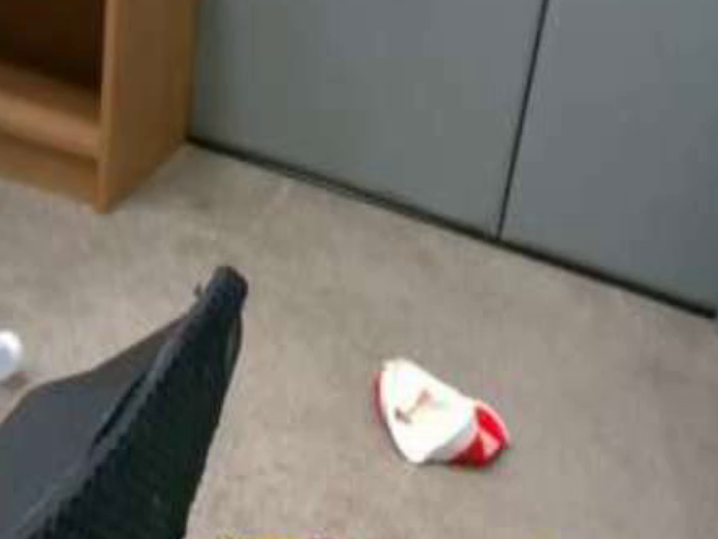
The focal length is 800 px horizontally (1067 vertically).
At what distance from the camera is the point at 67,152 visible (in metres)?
1.14

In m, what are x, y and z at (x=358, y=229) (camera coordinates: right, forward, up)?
(0.003, 1.271, 0.046)

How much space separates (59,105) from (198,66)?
9.80 inches

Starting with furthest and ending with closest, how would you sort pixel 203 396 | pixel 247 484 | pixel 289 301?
pixel 289 301 → pixel 247 484 → pixel 203 396

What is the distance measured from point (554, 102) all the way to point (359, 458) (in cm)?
66.7

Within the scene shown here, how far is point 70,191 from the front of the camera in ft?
3.79

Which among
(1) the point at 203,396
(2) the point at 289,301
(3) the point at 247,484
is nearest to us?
(1) the point at 203,396

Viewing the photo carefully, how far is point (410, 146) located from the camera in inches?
53.06

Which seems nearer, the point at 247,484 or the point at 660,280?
the point at 247,484

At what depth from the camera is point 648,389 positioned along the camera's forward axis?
1.04 meters

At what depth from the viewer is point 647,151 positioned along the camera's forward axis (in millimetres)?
1262

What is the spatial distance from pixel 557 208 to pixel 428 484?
2.093 ft

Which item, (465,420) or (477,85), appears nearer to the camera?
(465,420)

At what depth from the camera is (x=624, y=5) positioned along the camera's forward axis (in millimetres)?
1221

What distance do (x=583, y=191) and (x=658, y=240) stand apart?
0.14m

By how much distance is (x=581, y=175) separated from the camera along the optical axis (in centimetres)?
129.8

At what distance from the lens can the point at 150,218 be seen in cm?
115.3

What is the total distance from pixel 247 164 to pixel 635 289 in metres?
0.68

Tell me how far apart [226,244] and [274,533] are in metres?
0.49

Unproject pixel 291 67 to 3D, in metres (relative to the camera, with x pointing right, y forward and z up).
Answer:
(-0.103, 1.357, 0.245)

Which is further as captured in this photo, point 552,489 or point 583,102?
point 583,102

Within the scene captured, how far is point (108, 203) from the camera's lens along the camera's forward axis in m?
1.15

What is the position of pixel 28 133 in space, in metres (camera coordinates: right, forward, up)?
(-0.419, 1.147, 0.130)
